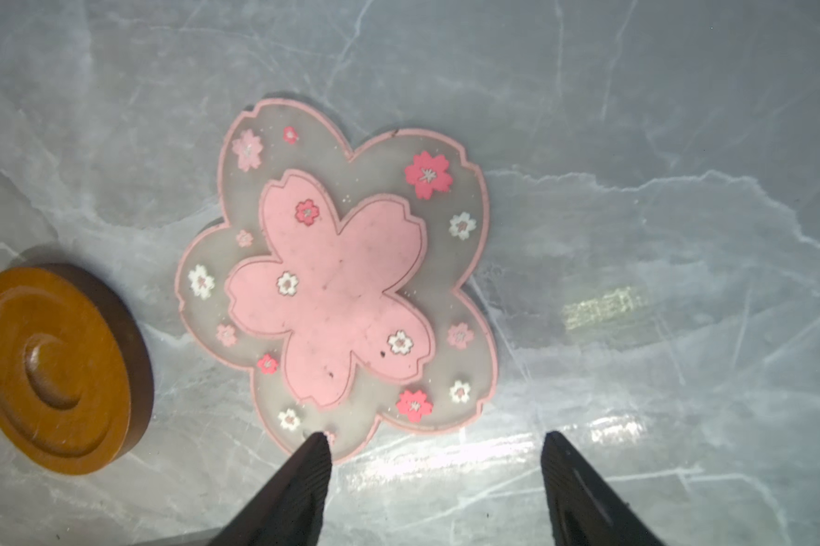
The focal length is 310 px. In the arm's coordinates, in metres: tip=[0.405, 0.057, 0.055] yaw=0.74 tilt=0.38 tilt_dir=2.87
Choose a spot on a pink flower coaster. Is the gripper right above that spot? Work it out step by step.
Pink flower coaster: at (348, 240)
Spot straight below the gripper: (451, 379)
Gap right in the picture ≈ -0.045 m
Gap up in the picture ≈ 0.056 m
Picture right, in the arm's axes = (cos(yaw), sin(yaw)) = (cos(0.74), sin(0.74)) = (0.738, 0.674)
Picture up, in the arm's axes = (-sin(yaw), cos(yaw)) = (-0.674, 0.738)
Move = gap right × picture right + gap up × picture up = -0.045 × (0.738, 0.674) + 0.056 × (-0.674, 0.738) = (-0.071, 0.011) m
New position = tip + move = (0.405, 0.057) + (-0.071, 0.011) = (0.334, 0.068) m
Length of the move = √((-0.071)² + 0.011²) = 0.072 m
Lined up (within 0.02 m)? 0.072 ≥ 0.02, so no
